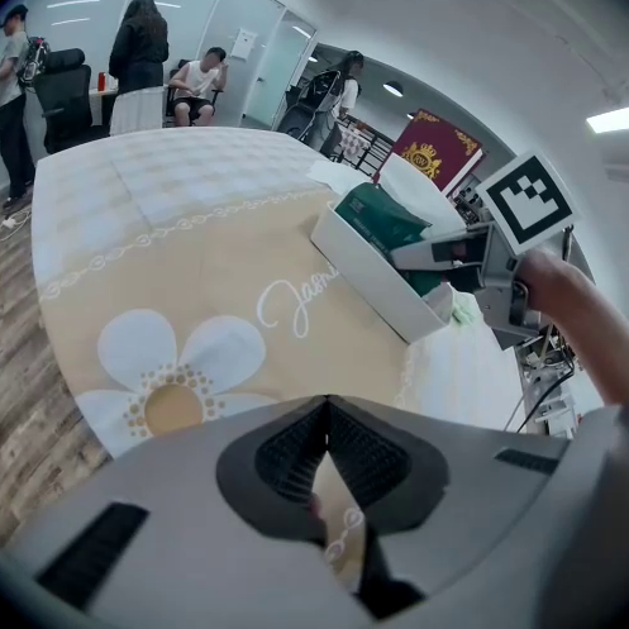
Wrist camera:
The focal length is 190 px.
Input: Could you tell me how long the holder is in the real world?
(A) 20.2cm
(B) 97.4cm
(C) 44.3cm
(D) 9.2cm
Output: A
